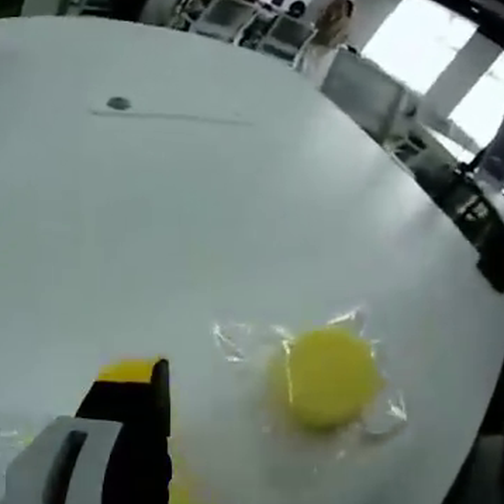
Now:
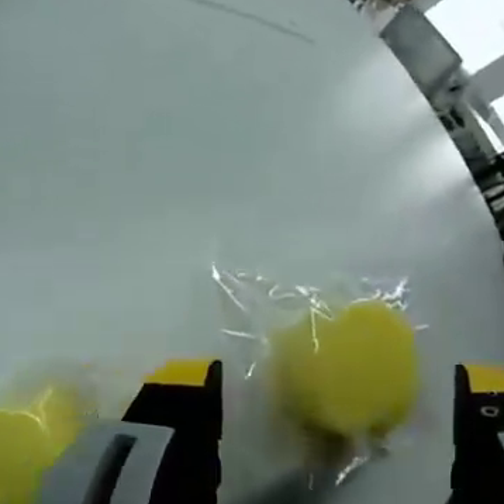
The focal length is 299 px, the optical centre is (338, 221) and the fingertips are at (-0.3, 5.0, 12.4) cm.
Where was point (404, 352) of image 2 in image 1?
[363, 360]
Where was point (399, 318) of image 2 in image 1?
[353, 334]
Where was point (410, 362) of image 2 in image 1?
[370, 367]
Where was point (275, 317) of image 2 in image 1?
[263, 352]
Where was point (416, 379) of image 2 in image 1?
[378, 379]
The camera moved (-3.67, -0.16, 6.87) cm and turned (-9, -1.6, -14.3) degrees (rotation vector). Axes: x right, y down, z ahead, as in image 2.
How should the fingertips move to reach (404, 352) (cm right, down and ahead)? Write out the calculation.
Match in image 1: (363, 360)
Lens distortion: too large to triangulate
Depth ≈ 14.9 cm
Right of the camera ≈ 3.6 cm
Down from the camera ≈ 7.1 cm
Offset = (right, down, depth) - fingertips = (3.6, 7.1, 14.9) - (-0.3, 5.0, 12.4) = (3.9, 2.1, 2.5) cm
Would the fingertips close on that exact spot? no
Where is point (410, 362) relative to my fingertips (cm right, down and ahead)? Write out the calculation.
Match in image 1: (370, 367)
Lens distortion: too large to triangulate
Depth ≈ 14.8 cm
Right of the camera ≈ 3.9 cm
Down from the camera ≈ 7.8 cm
Offset = (right, down, depth) - fingertips = (3.9, 7.8, 14.8) - (-0.3, 5.0, 12.4) = (4.2, 2.8, 2.4) cm
Would the fingertips close on that exact spot? no
